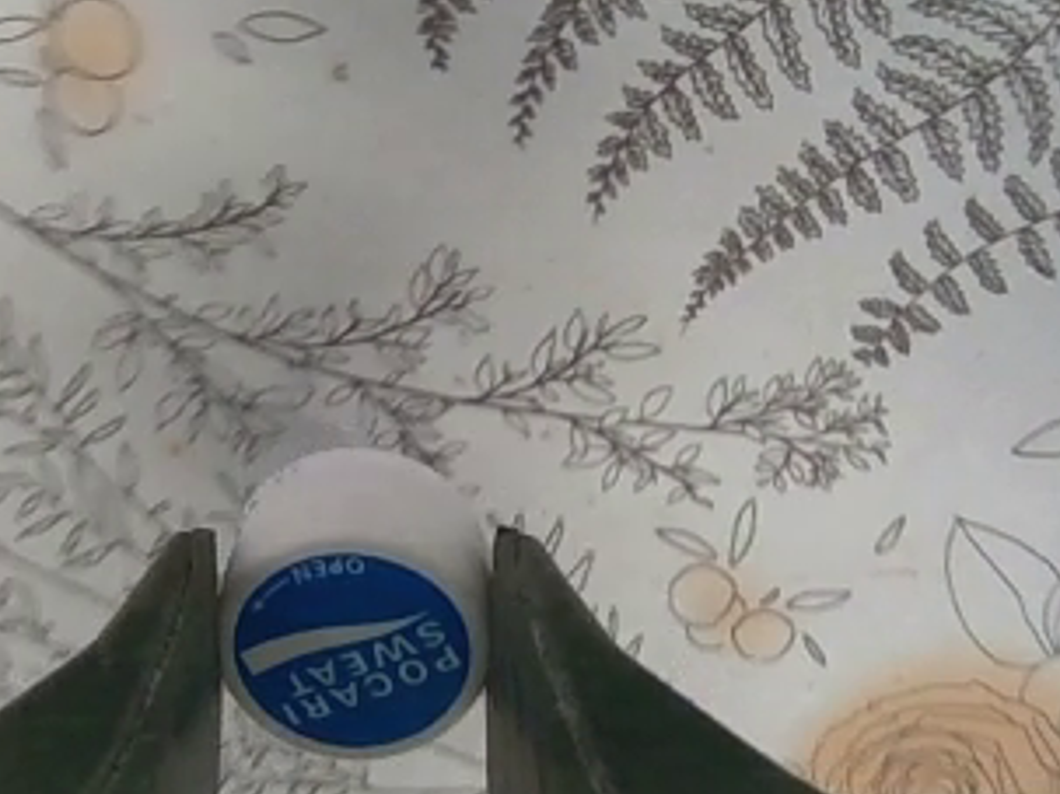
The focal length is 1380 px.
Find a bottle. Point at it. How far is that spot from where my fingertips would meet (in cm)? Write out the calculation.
Where the fingertips would meet: at (366, 566), depth: about 14.9 cm
Bottle: at (358, 557), depth: about 13.5 cm
Ahead = object depth - fingertip depth = 13.5 - 14.9 = -1.4 cm
Right of the fingertips: about -0.1 cm
Down from the fingertips: about -0.3 cm
Distance = sqrt(ahead^2 + right^2 + down^2) = sqrt((-1.4)^2 + (-0.1)^2 + (-0.3)^2) = 1.4 cm
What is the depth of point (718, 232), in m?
0.165
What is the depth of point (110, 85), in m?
0.163
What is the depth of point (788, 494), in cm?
17.8
